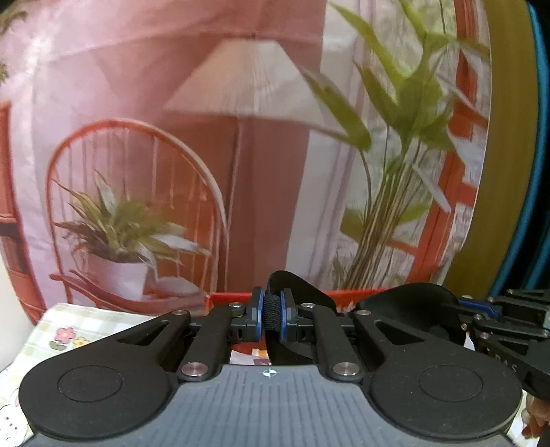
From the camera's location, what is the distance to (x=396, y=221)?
44.8cm

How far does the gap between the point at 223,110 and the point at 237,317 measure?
12.35 inches

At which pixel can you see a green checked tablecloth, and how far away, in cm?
(69,330), 29.8 cm

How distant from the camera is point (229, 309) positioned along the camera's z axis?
3.90 inches

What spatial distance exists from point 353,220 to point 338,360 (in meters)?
0.41

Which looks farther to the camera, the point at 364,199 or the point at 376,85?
the point at 364,199

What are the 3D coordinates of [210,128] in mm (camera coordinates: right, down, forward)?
(-85, -147, 340)

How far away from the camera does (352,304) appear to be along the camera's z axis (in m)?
0.29

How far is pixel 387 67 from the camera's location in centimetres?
31.6

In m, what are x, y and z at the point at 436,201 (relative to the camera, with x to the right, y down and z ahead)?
(0.323, -0.058, 0.423)

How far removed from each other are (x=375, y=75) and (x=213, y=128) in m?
0.26

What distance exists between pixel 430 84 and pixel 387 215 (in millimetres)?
260

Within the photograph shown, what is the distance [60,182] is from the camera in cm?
35.8

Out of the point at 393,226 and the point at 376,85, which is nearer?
the point at 376,85

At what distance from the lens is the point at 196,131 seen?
0.34 metres

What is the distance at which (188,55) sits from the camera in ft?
0.96

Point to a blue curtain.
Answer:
(536, 172)

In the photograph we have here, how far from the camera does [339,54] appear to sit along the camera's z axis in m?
0.30
